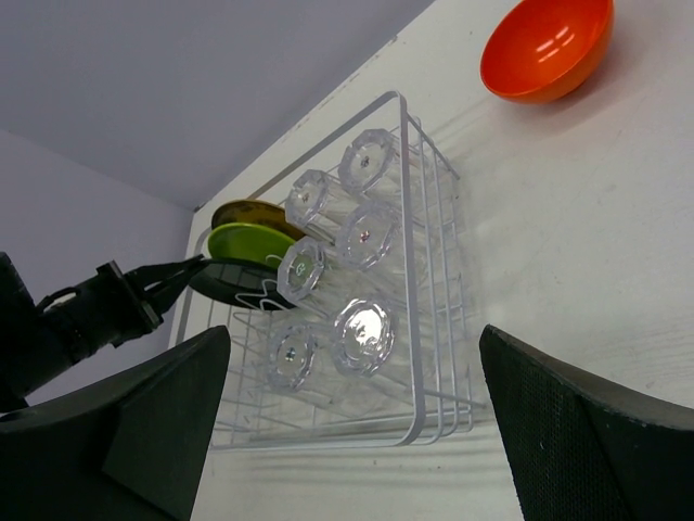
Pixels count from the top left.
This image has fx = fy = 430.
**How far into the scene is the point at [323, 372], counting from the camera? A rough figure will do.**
The estimated depth of the point at [323, 372] from the camera is 350 millimeters.

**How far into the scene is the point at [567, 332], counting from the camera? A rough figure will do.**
The estimated depth of the point at [567, 332] from the camera is 320 millimeters.

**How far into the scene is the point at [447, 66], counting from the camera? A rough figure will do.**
The estimated depth of the point at [447, 66] from the camera is 523 millimeters.

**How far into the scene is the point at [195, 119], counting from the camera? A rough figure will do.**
The estimated depth of the point at [195, 119] from the camera is 824 millimeters.

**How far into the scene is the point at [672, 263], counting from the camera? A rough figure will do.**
The estimated depth of the point at [672, 263] from the camera is 284 millimeters.

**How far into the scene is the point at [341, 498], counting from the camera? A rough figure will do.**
The estimated depth of the point at [341, 498] from the camera is 426 millimeters.

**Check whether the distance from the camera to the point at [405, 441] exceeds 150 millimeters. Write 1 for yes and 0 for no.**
1

